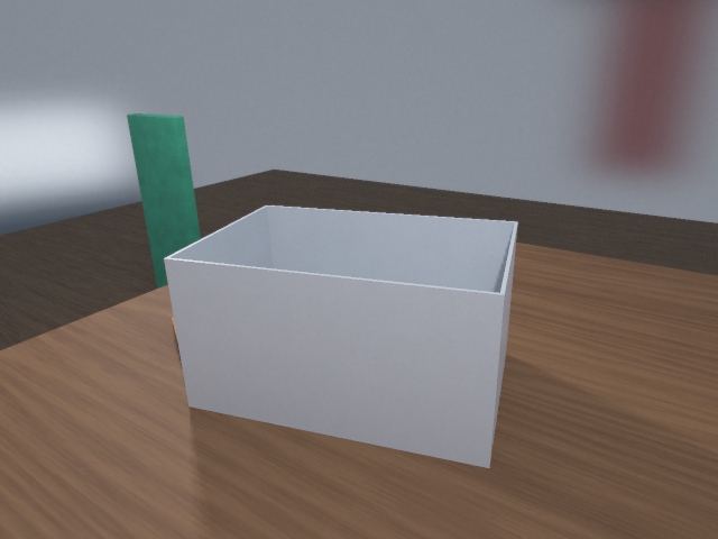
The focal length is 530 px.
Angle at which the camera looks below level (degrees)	21
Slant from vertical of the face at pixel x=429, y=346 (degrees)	0
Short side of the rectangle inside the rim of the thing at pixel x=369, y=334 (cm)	18.0
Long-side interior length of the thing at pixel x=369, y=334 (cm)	27.8
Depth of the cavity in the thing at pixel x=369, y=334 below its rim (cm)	14.9
